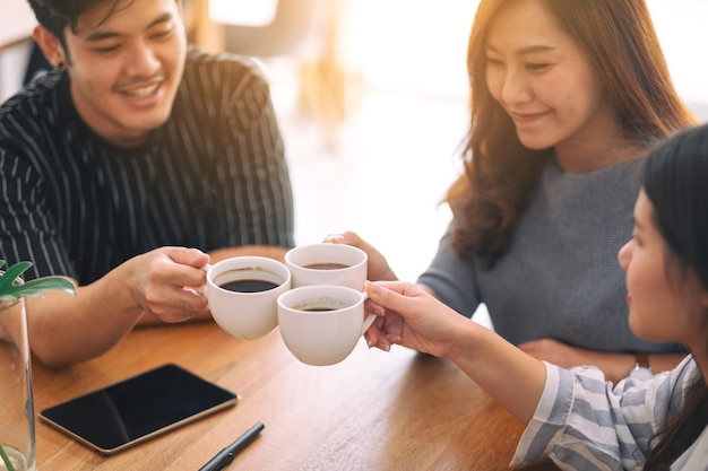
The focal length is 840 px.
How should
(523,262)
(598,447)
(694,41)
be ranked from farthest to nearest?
(694,41), (523,262), (598,447)

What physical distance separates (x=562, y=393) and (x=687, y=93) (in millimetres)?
4140

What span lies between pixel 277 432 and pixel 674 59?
4.38m

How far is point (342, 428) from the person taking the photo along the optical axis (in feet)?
3.65

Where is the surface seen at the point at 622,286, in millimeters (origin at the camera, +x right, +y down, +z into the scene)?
(444, 84, 1383)

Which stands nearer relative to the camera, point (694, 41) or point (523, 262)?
point (523, 262)

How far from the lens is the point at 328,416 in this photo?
3.74 feet

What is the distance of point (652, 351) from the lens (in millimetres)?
1354

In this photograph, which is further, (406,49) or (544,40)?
(406,49)

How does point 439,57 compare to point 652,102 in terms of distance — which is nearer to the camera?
point 652,102

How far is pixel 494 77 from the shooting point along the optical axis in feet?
4.72

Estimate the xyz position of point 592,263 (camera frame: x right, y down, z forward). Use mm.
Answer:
(405, 48, 1424)

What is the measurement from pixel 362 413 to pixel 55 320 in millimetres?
494

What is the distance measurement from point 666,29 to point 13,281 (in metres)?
4.65

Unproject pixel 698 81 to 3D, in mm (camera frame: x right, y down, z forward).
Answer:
(1959, -875, 4758)

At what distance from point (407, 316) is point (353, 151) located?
365 centimetres

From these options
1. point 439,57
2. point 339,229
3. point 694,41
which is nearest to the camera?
point 339,229

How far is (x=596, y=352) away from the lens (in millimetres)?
1336

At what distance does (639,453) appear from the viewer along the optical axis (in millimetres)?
1036

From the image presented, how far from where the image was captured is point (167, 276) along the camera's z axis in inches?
42.5

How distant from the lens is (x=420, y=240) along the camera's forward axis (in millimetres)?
3568

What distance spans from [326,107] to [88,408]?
12.5 feet

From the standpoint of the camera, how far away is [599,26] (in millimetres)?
1327
